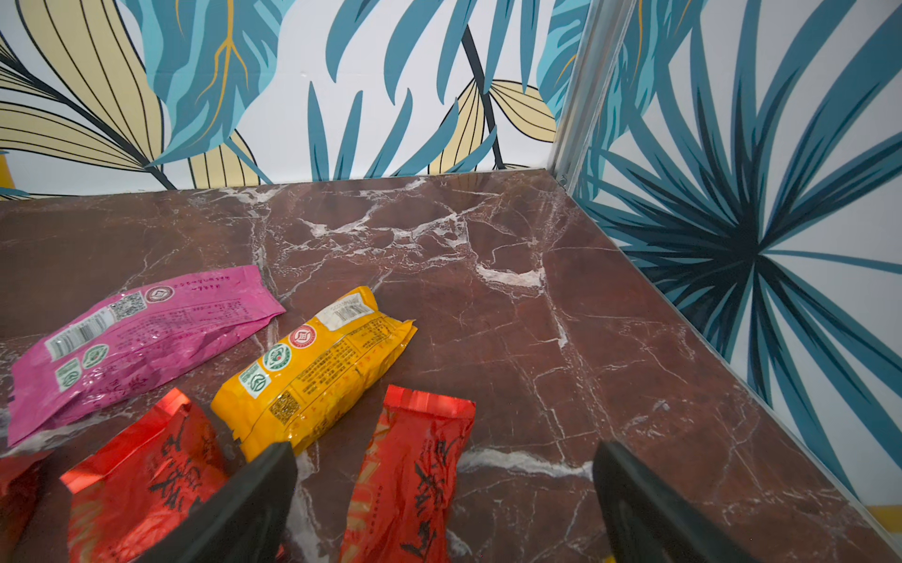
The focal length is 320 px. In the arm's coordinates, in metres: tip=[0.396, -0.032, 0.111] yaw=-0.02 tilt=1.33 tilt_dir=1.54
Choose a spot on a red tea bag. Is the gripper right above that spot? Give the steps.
Red tea bag: at (402, 497)
Spot straight below the gripper: (436, 522)
Offset right in the picture ~ -0.016 m
Offset up in the picture ~ 0.009 m
Picture right, in the arm's axes = (cos(yaw), sin(yaw)) = (cos(-0.02), sin(-0.02)) = (1.000, -0.020)
Picture up, in the arm's axes = (-sin(yaw), cos(yaw)) = (0.020, 1.000)
Move = offset right * picture right + offset up * picture up = -0.016 * (1.000, -0.020) + 0.009 * (0.020, 1.000) = (-0.016, 0.009) m
Goal = tip + move = (0.396, -0.032) + (-0.016, 0.009) = (0.380, -0.023) m
Length of the move = sqrt((-0.016)**2 + 0.009**2) = 0.018 m
Lined up (within 0.02 m)? 0.018 < 0.02, so yes
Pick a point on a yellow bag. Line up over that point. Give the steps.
Yellow bag: at (283, 401)
Spot straight below the gripper: (436, 522)
Offset right in the picture ~ -0.084 m
Offset up in the picture ~ 0.048 m
Picture right, in the arm's axes = (cos(yaw), sin(yaw)) = (cos(-0.02), sin(-0.02)) = (1.000, -0.020)
Picture up, in the arm's axes = (-sin(yaw), cos(yaw)) = (0.020, 1.000)
Move = offset right * picture right + offset up * picture up = -0.084 * (1.000, -0.020) + 0.048 * (0.020, 1.000) = (-0.083, 0.050) m
Goal = tip + move = (0.396, -0.032) + (-0.083, 0.050) = (0.313, 0.018) m
Length of the move = sqrt((-0.083)**2 + 0.050**2) = 0.097 m
Already lined up (within 0.02 m)? 0.097 >= 0.02, so no
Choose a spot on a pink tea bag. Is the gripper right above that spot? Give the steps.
Pink tea bag: at (161, 327)
Spot straight below the gripper: (436, 522)
Offset right in the picture ~ -0.175 m
Offset up in the picture ~ 0.090 m
Picture right, in the arm's axes = (cos(yaw), sin(yaw)) = (cos(-0.02), sin(-0.02)) = (1.000, -0.020)
Picture up, in the arm's axes = (-sin(yaw), cos(yaw)) = (0.020, 1.000)
Move = offset right * picture right + offset up * picture up = -0.175 * (1.000, -0.020) + 0.090 * (0.020, 1.000) = (-0.173, 0.093) m
Goal = tip + move = (0.396, -0.032) + (-0.173, 0.093) = (0.223, 0.061) m
Length of the move = sqrt((-0.173)**2 + 0.093**2) = 0.196 m
Lined up (within 0.02 m)? 0.196 >= 0.02, so no
